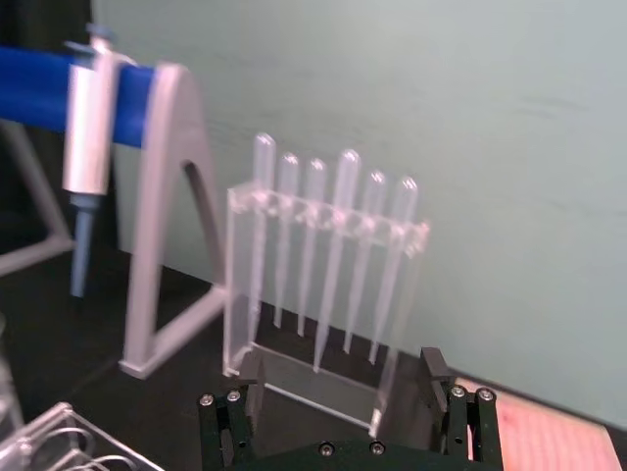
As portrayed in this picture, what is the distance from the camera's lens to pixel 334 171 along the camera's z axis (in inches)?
27.63

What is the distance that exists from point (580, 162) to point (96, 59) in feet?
1.984

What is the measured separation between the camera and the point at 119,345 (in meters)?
0.401

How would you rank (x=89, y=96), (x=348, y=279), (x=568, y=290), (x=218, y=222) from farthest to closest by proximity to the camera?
(x=348, y=279) → (x=568, y=290) → (x=218, y=222) → (x=89, y=96)

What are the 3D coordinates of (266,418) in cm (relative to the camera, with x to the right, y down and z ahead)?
(-3.9, 15.6, 32.9)

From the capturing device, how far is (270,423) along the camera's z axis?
1.066 feet

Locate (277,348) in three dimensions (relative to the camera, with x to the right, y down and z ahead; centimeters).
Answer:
(-3.7, 11.9, 40.9)

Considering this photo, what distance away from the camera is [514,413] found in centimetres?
30.0

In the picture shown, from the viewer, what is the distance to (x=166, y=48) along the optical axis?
2.419ft

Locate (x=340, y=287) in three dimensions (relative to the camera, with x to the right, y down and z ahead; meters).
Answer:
(0.056, 0.105, 0.784)

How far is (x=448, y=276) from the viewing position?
695 mm

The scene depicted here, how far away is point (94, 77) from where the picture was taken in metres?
0.304

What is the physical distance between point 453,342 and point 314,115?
19.80 inches

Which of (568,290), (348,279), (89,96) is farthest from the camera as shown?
(348,279)

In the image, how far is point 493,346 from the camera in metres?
0.716

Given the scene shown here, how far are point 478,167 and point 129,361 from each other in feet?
1.781

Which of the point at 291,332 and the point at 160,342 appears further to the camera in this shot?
the point at 291,332

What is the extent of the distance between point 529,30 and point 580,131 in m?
0.155

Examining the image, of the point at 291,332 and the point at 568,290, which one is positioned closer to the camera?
the point at 291,332

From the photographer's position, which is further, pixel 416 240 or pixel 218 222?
pixel 218 222

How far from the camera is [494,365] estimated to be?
2.401ft

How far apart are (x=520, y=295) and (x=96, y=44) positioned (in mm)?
684

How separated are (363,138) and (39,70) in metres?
0.454
